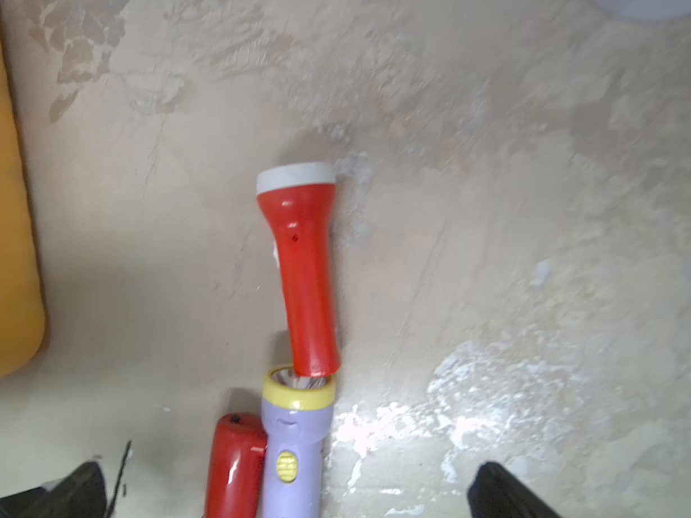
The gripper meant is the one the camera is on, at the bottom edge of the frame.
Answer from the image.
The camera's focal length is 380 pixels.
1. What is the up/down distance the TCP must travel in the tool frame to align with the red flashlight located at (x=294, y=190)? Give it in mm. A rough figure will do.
34 up
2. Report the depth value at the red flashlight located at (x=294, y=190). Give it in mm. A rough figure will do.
208
